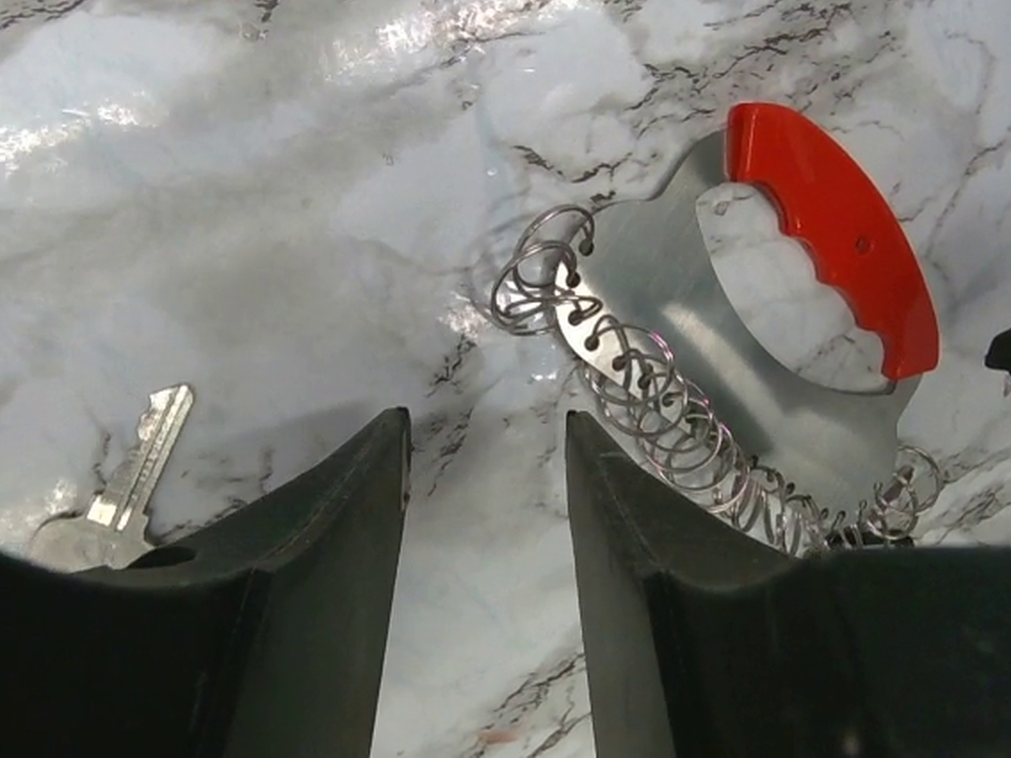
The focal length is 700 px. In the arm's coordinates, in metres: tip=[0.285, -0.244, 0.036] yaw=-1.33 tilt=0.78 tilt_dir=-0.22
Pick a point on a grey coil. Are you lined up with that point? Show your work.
Grey coil: at (671, 420)
Spot straight below the gripper: (451, 399)
Gap right in the image ~ 0.065 m
Gap up in the image ~ -0.014 m
Image right, in the arm's axes = (cos(yaw), sin(yaw)) = (cos(-1.33), sin(-1.33)) = (0.238, -0.971)
Image up, in the arm's axes = (-sin(yaw), cos(yaw)) = (0.971, 0.238)
Move = gap right * image right + gap up * image up = 0.065 * (0.238, -0.971) + (-0.014) * (0.971, 0.238) = (0.002, -0.066) m
Goal = tip + move = (0.285, -0.244) + (0.002, -0.066) = (0.287, -0.310) m
Distance to move = sqrt(0.002**2 + (-0.066)**2) = 0.066 m
Lined up (within 0.02 m)? 0.066 >= 0.02, so no
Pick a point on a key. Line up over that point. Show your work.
Key: at (109, 534)
Spot straight below the gripper: (451, 399)
Gap right in the image ~ -0.076 m
Gap up in the image ~ -0.020 m
Image right, in the arm's axes = (cos(yaw), sin(yaw)) = (cos(-1.33), sin(-1.33)) = (0.238, -0.971)
Image up, in the arm's axes = (-sin(yaw), cos(yaw)) = (0.971, 0.238)
Move = gap right * image right + gap up * image up = -0.076 * (0.238, -0.971) + (-0.020) * (0.971, 0.238) = (-0.038, 0.069) m
Goal = tip + move = (0.285, -0.244) + (-0.038, 0.069) = (0.247, -0.175) m
Distance to move = sqrt((-0.038)**2 + 0.069**2) = 0.079 m
Lined up already (within 0.02 m)? 0.079 >= 0.02, so no
